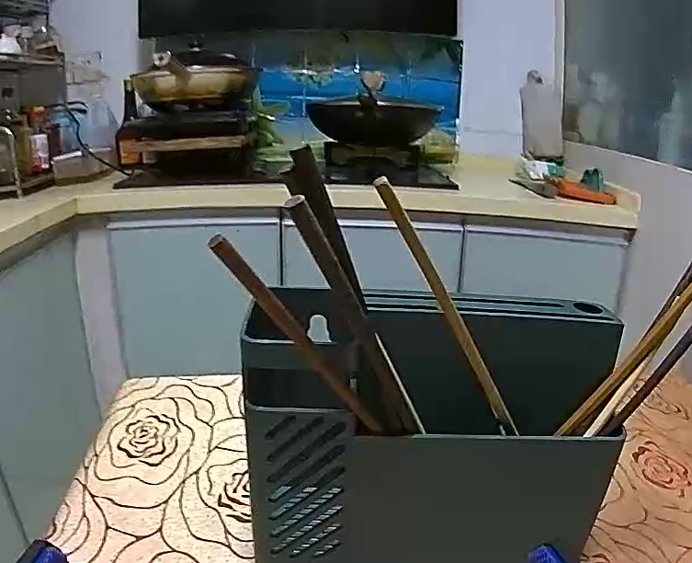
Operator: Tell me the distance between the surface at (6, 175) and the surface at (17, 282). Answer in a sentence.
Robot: The distance of the surface at (6, 175) from the surface at (17, 282) is about 44.4 cm.
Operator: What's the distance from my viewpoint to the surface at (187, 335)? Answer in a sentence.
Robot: As far as I can tell, the surface at (187, 335) is 119.3 cm from the camera.
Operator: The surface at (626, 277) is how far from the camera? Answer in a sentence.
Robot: Measured from the camera, the surface at (626, 277) is 115.9 cm away.
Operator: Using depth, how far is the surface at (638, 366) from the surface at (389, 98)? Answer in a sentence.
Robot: The distance separating the surface at (638, 366) and the surface at (389, 98) is roughly 107.3 cm.
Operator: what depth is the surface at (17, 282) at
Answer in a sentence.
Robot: In this image, the depth of the surface at (17, 282) is roughly 87.4 cm.
